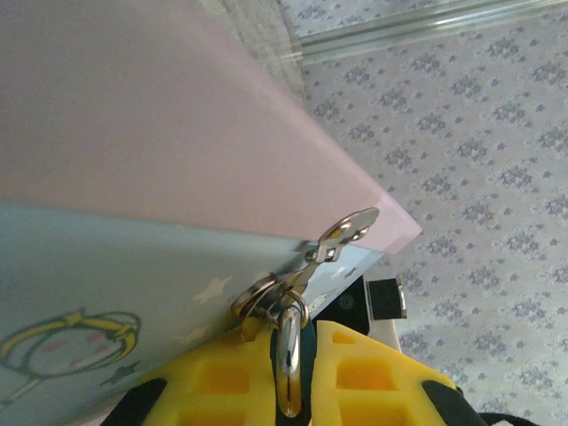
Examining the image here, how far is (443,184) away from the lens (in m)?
0.64

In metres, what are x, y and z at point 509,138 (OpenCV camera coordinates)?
(0.394, -0.134, 0.612)

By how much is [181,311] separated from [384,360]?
41 mm

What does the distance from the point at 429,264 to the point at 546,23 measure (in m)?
0.47

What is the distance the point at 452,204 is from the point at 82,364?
67.0 cm

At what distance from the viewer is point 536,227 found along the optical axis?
1.956ft

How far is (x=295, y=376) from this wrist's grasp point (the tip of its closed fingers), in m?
0.03

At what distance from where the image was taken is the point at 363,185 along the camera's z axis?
7.6 centimetres

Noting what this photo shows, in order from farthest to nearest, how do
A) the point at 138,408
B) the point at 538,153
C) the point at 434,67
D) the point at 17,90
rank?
the point at 434,67 → the point at 538,153 → the point at 138,408 → the point at 17,90

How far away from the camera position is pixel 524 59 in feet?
2.00

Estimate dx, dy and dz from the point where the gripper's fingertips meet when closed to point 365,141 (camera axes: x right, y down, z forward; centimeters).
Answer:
(15.1, -17.8, 59.7)

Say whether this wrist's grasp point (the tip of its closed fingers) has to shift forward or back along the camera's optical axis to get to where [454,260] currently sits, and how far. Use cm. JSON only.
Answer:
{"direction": "forward", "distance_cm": 54.1}

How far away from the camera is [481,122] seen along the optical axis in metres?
0.63

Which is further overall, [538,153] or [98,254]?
[538,153]

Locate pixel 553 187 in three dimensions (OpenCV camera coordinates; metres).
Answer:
(0.455, -0.044, 0.591)

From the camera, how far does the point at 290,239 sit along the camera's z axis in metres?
0.07

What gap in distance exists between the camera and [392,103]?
67.6 cm

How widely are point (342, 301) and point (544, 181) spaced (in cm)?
57.9

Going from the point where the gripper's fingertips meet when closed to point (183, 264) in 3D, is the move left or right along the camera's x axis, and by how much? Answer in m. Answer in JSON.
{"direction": "left", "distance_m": 0.019}

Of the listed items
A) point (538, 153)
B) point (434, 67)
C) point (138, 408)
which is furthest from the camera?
point (434, 67)

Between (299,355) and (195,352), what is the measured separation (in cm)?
2.2

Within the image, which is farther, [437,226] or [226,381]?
[437,226]

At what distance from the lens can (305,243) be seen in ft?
0.26

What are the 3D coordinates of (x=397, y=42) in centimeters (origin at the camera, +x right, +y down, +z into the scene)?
(21.1, -33.3, 67.1)

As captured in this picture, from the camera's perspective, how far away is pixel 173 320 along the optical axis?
0.07 m

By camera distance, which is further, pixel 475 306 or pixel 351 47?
pixel 351 47

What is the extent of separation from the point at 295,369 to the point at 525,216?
677 mm
